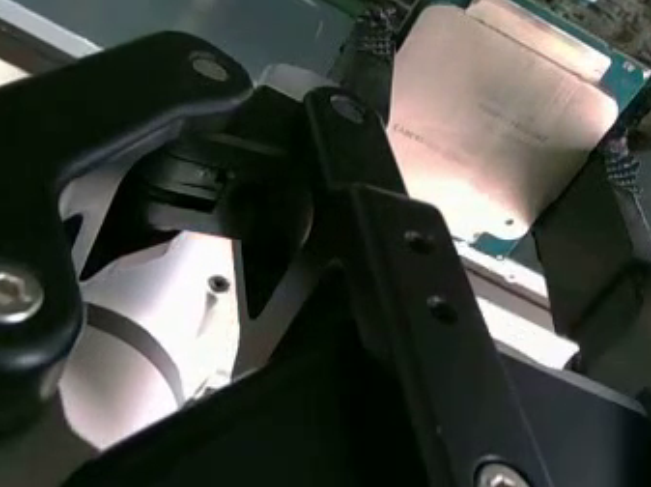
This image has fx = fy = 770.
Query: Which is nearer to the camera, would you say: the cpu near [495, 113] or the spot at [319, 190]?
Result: The spot at [319, 190].
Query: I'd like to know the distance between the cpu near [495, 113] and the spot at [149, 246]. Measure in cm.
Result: 6.8 cm.
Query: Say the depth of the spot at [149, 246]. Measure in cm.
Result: 10.6 cm.
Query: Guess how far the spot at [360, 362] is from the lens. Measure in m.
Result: 0.078 m.
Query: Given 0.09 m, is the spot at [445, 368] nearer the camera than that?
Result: Yep.
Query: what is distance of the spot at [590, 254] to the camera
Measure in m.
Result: 0.132 m.
